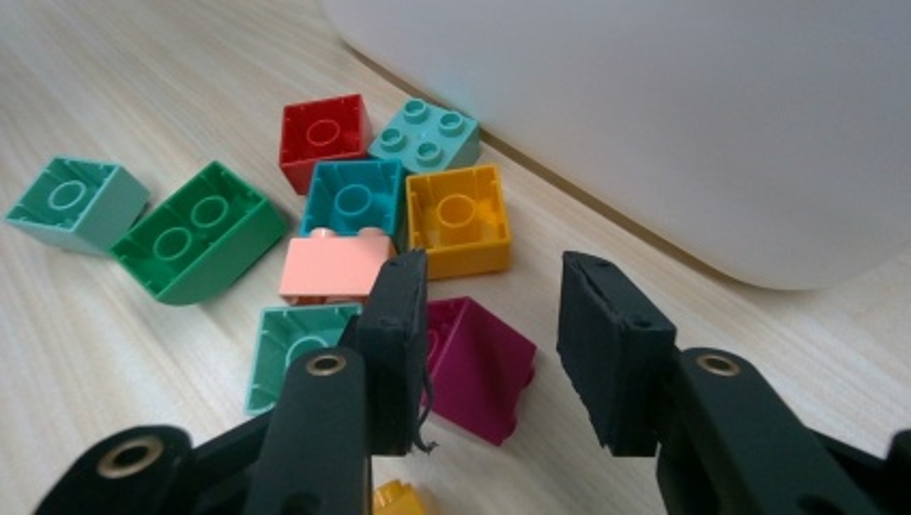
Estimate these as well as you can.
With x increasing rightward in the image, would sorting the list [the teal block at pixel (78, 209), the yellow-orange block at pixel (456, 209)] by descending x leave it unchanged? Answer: no
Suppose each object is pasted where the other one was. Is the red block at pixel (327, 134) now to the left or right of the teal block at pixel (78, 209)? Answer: left
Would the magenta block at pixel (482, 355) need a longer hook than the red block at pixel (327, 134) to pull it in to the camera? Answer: no
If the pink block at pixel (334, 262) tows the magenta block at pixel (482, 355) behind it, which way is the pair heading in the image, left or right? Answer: left
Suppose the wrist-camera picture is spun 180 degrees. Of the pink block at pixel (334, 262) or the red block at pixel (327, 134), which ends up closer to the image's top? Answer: the pink block
